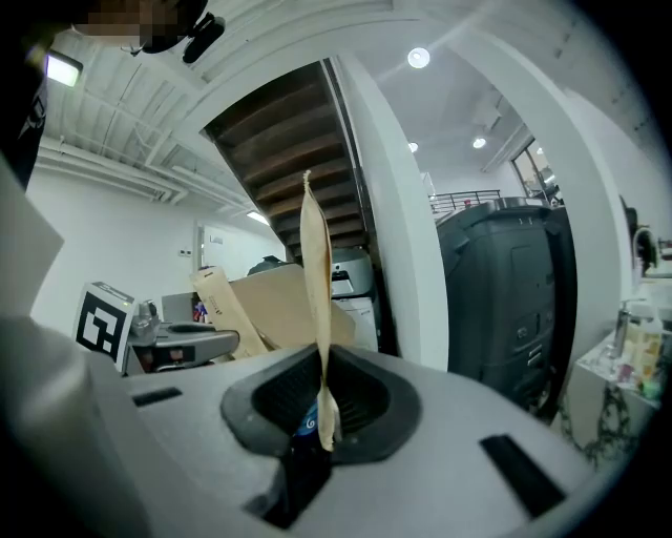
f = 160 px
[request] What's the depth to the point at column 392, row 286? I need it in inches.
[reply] 47.3
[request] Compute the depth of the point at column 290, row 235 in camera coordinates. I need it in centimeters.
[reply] 232.6
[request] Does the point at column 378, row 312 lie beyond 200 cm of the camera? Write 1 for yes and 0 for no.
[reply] 0
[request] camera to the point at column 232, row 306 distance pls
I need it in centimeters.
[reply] 19.2
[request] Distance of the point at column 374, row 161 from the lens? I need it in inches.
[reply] 32.6
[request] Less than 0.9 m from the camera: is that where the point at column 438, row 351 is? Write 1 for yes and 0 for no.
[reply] 1
